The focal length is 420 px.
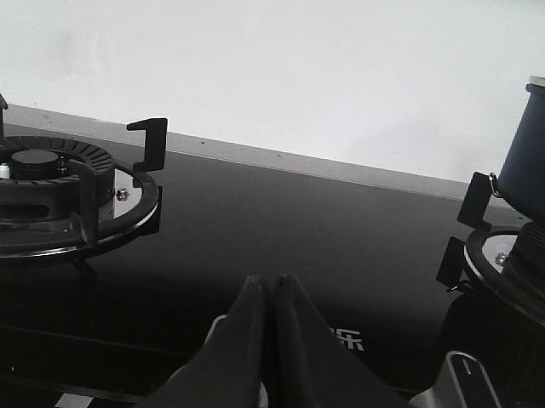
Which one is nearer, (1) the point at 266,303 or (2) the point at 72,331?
(1) the point at 266,303

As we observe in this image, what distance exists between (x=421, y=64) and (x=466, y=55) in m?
0.053

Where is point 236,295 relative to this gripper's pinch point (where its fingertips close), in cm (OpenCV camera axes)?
(-2.3, 3.5, 14.6)

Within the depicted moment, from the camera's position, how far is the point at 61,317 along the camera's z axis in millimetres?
222

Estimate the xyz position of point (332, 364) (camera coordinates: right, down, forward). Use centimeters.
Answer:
(1.0, 3.1, 7.3)

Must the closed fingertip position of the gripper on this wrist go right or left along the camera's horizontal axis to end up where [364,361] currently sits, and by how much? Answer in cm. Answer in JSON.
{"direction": "right", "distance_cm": 4.9}

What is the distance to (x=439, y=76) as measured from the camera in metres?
0.529

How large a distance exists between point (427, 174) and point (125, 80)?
420 millimetres

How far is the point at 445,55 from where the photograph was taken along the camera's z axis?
520mm

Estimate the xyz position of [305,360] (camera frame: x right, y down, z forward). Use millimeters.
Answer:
(6, 30, 74)

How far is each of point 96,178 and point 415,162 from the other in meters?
0.435

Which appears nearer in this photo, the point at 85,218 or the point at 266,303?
the point at 266,303

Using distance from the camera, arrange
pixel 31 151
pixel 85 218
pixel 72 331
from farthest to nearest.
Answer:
pixel 31 151 → pixel 85 218 → pixel 72 331

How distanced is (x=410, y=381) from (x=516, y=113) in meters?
0.448

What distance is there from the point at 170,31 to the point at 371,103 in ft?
0.879

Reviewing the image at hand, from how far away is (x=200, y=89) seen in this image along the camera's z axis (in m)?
0.544

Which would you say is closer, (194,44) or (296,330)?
(296,330)

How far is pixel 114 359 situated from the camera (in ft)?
0.663

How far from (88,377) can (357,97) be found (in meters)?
0.448

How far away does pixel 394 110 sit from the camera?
54.7cm

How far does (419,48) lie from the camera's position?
518mm

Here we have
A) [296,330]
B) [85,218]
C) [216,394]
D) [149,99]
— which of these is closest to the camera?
[216,394]

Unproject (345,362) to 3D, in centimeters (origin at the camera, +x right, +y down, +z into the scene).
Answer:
(1.3, 3.0, 7.3)

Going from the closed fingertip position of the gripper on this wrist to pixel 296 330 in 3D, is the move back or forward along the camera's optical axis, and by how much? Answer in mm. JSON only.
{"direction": "back", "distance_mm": 33}

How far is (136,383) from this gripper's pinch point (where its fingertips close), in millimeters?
112

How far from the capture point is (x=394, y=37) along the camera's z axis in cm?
51.4

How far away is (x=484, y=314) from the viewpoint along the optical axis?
0.285 metres
